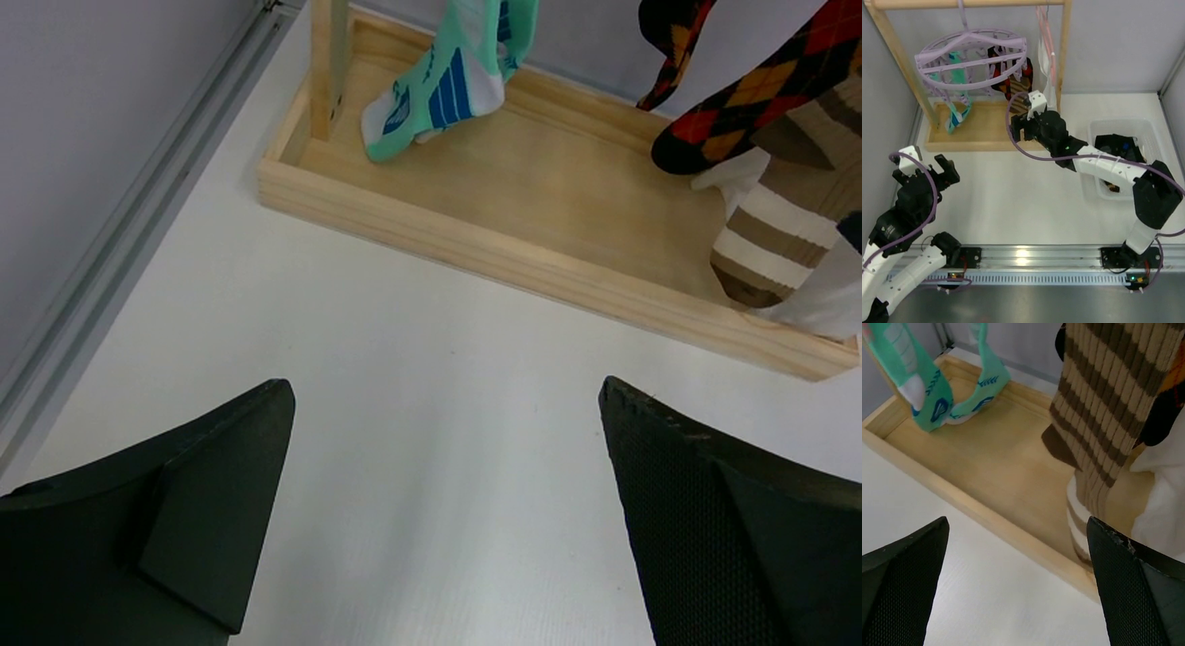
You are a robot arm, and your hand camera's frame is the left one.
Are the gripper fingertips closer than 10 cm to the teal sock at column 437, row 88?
Nope
